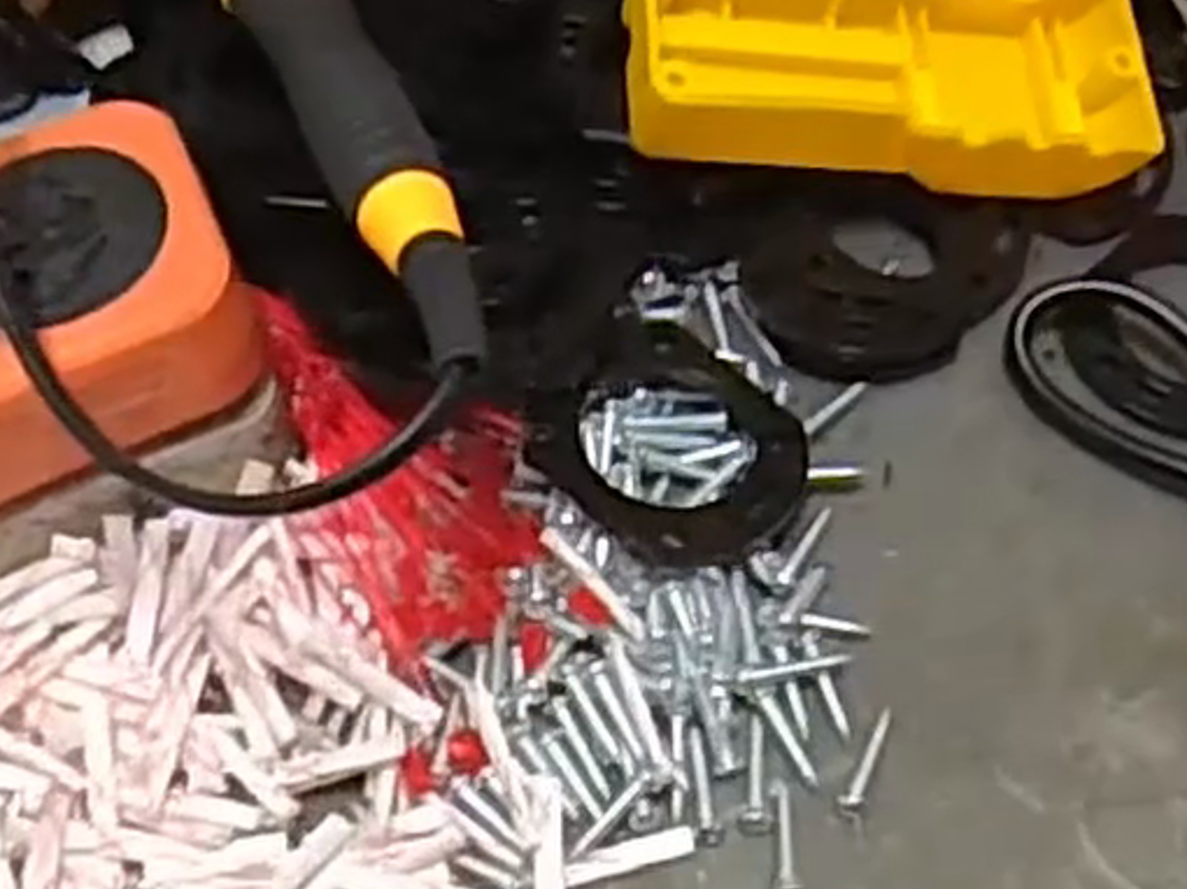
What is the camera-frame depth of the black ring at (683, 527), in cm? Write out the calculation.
Edge pixels: (539, 394), (739, 562)
Actual size across the view ≈ 5.4 cm
Size in pixels = √((739 - 539)² + (562 - 394)²) = 261 px
Focal length ≈ 1590 px
Depth = focal length · actual size / size in pixels = 1590 · 5.4 / 261 = 32.9 cm
